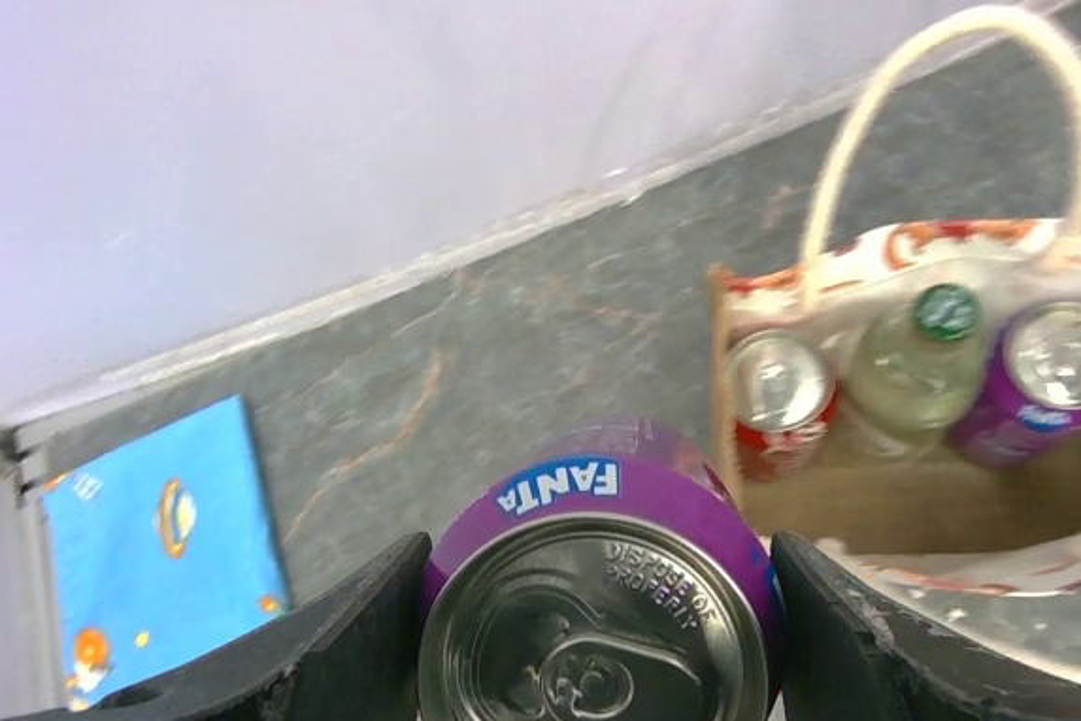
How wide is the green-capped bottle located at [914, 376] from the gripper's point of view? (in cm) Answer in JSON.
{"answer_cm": 7.3}

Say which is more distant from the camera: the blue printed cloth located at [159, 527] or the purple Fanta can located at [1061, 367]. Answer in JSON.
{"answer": "blue printed cloth"}

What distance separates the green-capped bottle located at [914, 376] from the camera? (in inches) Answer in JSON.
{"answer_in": 13.5}

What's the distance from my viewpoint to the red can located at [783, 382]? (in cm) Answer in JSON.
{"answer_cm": 36.8}

